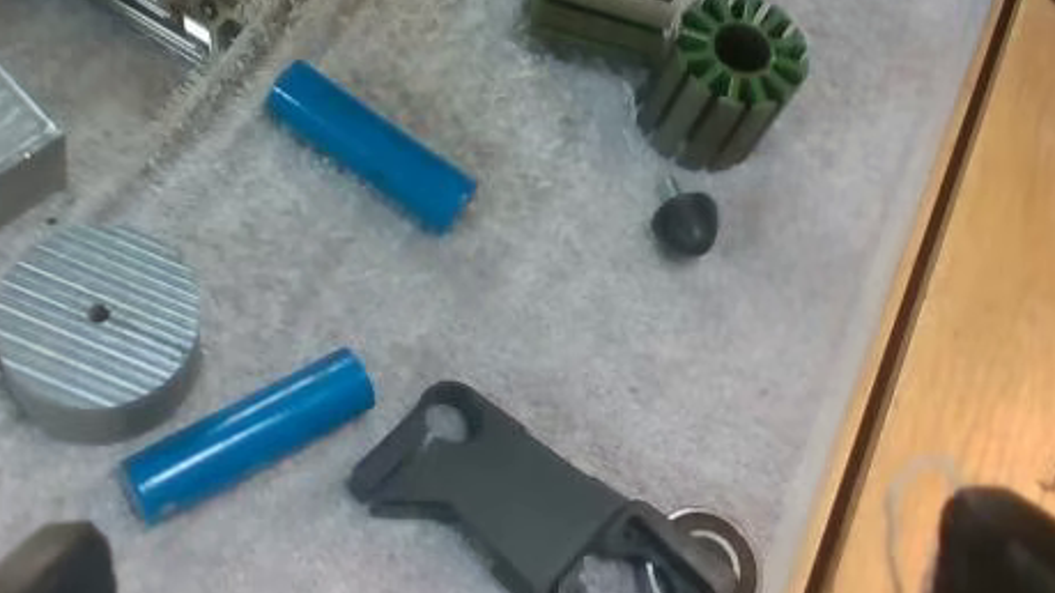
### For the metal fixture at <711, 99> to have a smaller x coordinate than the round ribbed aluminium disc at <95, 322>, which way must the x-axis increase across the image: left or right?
left

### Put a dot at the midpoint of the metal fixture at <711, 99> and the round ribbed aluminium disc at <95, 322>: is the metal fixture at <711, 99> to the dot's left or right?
right

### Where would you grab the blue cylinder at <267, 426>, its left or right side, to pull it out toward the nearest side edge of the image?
left

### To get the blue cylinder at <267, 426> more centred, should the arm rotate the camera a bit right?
no

